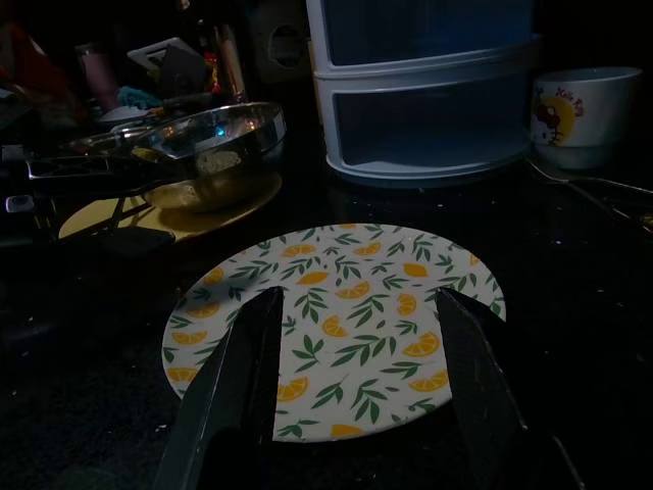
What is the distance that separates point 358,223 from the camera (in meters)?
0.350

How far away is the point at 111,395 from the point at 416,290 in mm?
173

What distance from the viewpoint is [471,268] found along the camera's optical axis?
0.820ft

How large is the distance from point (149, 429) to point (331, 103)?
0.328 m

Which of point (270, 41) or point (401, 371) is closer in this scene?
point (401, 371)

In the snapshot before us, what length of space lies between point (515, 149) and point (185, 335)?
1.119 ft

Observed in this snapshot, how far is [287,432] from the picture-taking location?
16.1 cm

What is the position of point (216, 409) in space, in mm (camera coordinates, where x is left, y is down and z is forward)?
(18, 30, 68)

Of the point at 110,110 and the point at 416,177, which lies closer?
the point at 416,177

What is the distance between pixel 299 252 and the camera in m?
0.311

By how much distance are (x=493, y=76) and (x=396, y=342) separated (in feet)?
0.839

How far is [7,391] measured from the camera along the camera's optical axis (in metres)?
0.214

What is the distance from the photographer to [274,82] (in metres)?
0.669

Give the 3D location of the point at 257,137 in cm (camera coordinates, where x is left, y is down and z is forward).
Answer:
(6.1, -8.1, 36.1)

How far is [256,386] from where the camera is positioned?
0.074m

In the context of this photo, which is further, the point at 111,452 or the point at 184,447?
the point at 111,452

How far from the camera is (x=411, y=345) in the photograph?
204 millimetres
